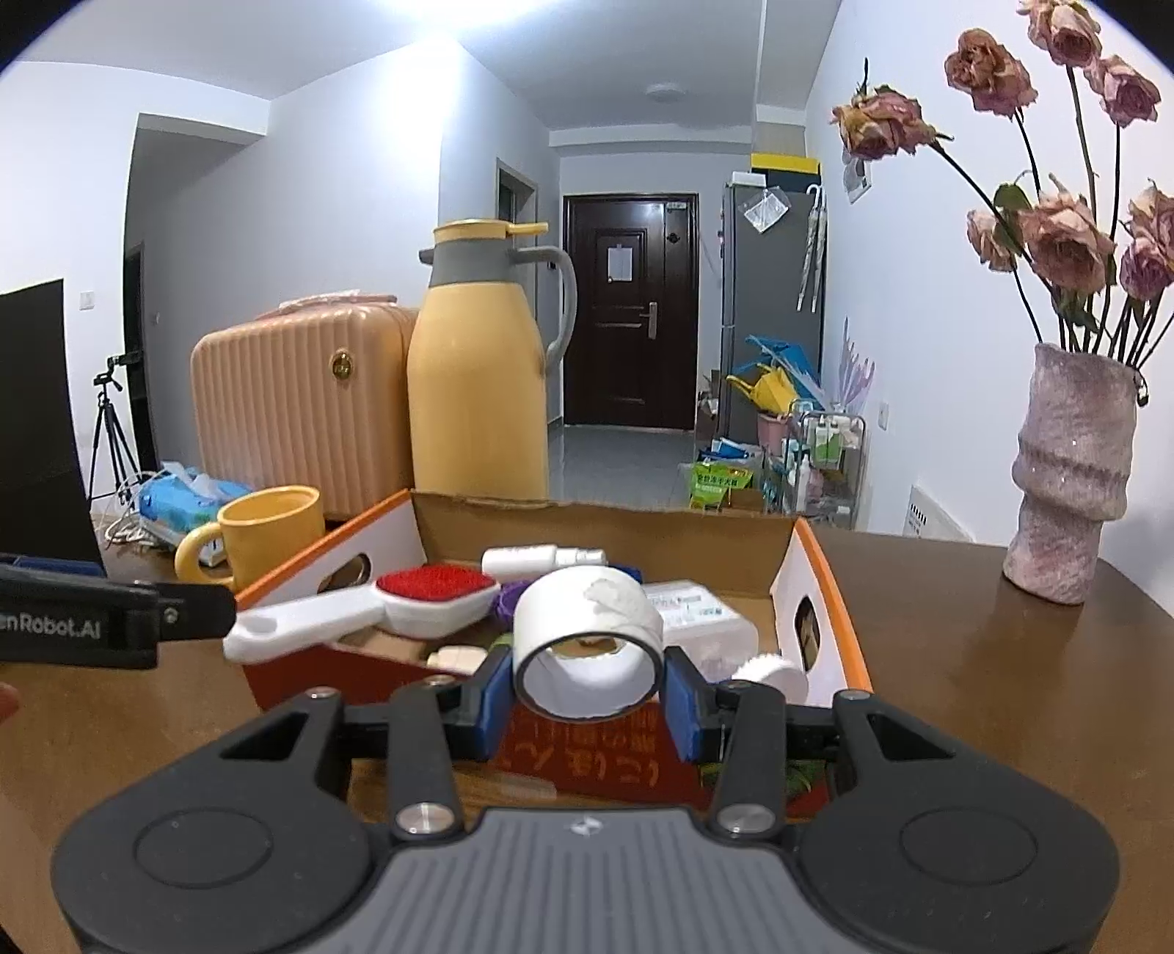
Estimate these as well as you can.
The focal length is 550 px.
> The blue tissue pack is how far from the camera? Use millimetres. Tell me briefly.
Roughly 447 mm.
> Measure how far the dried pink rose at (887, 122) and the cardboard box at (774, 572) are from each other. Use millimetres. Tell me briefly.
roughly 352 mm
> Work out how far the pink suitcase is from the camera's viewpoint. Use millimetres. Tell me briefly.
Depth: 496 mm.
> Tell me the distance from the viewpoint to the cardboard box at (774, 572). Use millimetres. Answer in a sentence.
Its depth is about 407 mm.
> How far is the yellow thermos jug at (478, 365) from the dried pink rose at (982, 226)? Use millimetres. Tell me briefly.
Best guess: 518 mm.
